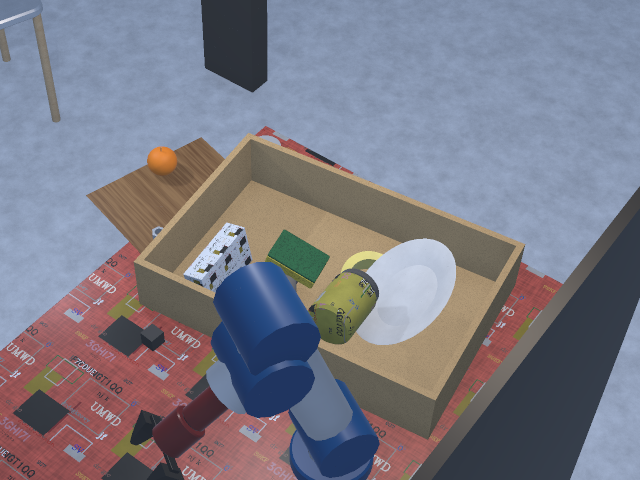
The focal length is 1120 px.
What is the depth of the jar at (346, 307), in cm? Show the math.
True size: about 8.7 cm
Endpoints: (324, 290), (363, 321)
Size in pixels = sqrt((363 - 324)^2 + (321 - 290)^2) = 50 px
Depth = focal length * true size / size in pixels = 1120 * 8.7 / 50 = 194.9 cm
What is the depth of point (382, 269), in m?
2.056
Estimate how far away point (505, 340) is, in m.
2.075
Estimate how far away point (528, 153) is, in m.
3.686
